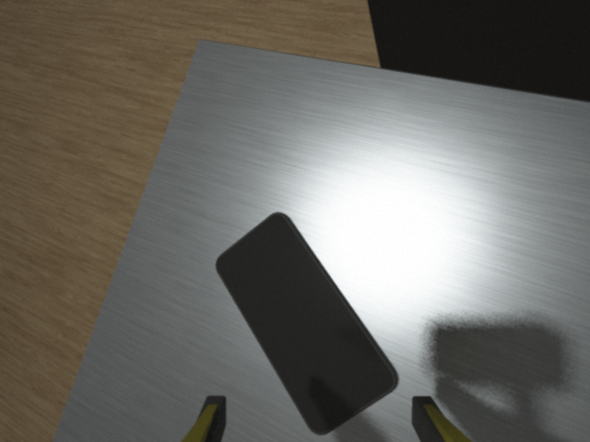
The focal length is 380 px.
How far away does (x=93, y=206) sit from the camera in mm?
1398

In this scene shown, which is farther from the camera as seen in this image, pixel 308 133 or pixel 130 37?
pixel 130 37

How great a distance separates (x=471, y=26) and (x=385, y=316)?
0.648m

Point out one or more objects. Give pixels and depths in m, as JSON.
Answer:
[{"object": "phone", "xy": [305, 325], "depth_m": 0.253}]

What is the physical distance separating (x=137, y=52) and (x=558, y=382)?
1.616 metres

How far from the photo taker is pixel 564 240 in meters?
0.220

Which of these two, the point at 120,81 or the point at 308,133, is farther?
the point at 120,81

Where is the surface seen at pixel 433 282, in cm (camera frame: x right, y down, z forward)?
(8.8, 3.9, 23.9)

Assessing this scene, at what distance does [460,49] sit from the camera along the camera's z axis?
29.51 inches

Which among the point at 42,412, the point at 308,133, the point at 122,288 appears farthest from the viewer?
the point at 42,412

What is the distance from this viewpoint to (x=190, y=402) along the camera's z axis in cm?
28.0

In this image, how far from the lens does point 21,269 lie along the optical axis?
4.814 feet

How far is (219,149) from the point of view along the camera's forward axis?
305 millimetres

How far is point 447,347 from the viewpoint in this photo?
231mm

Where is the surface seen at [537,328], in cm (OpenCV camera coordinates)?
(14.0, 6.2, 21.8)

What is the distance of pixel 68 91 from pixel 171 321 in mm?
1602

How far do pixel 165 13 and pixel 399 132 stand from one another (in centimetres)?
148.4

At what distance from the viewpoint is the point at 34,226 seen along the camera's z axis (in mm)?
1480
